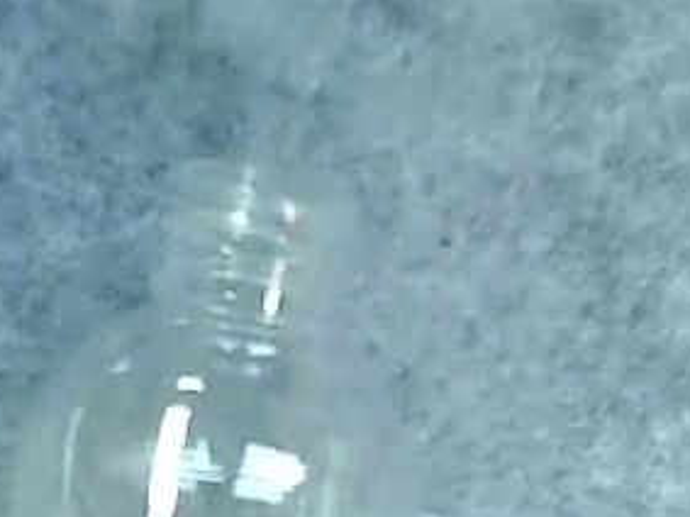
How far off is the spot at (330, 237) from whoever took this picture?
Around 133 millimeters.
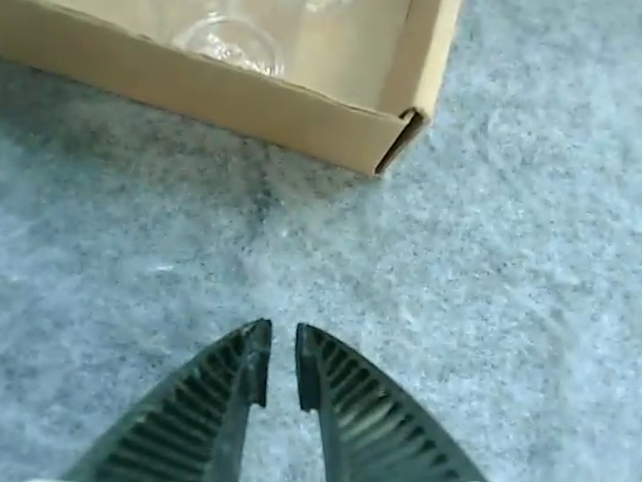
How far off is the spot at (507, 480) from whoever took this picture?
Around 150 millimeters.
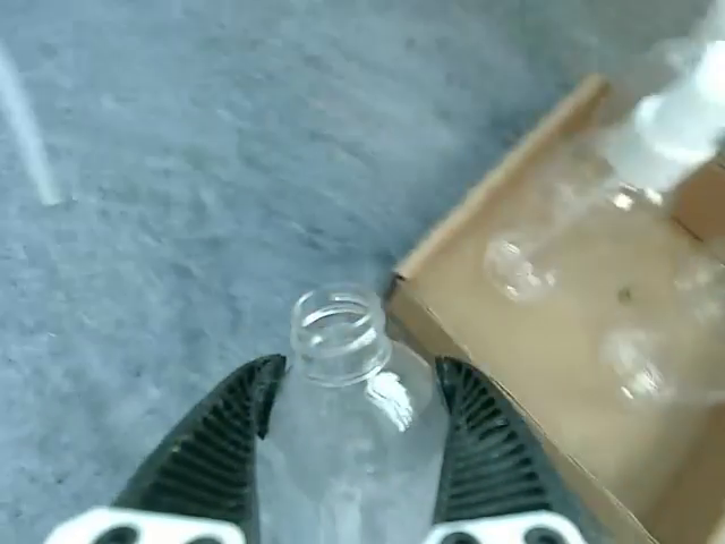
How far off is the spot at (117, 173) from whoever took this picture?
Around 237 millimeters.
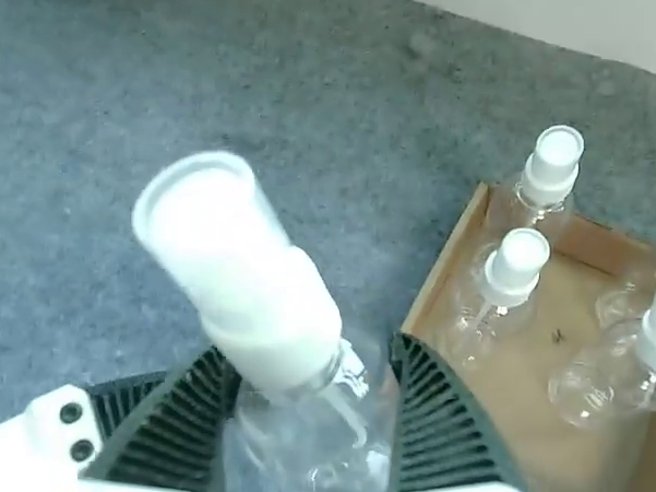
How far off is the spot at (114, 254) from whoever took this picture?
Around 361 millimeters.
